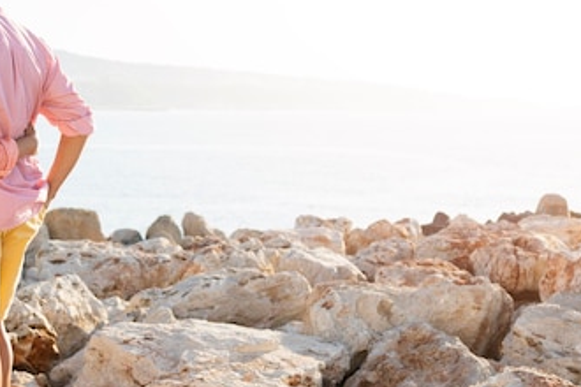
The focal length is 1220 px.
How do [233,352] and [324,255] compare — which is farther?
[324,255]

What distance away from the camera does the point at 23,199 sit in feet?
11.5

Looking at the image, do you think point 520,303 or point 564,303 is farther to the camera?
point 520,303

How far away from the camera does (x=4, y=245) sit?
360cm

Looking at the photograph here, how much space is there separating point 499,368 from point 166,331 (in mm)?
1540

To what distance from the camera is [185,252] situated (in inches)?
359

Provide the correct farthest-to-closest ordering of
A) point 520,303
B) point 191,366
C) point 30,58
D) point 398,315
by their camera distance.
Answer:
1. point 520,303
2. point 398,315
3. point 191,366
4. point 30,58

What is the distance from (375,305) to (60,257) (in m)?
3.77

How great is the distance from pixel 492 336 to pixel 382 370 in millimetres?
1082

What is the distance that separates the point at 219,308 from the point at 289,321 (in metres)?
0.40

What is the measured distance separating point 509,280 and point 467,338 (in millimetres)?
1422

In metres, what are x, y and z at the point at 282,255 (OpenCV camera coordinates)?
(-0.06, 0.44, 8.61)

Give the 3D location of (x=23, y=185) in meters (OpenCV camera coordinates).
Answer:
(-0.79, -0.02, 3.54)

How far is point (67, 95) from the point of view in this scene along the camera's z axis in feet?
12.2

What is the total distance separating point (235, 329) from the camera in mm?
5697

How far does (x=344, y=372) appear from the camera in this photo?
5.56m

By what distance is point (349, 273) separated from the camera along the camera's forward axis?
8.18 meters

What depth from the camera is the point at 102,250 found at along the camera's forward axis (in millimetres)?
9292

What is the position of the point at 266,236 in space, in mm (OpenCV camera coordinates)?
(-227, 411, 11590)

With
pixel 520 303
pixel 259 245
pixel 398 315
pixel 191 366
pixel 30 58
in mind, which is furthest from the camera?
pixel 259 245

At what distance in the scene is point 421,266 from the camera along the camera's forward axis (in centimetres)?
739

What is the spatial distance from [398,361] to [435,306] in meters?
0.68

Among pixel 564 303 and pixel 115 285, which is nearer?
pixel 564 303
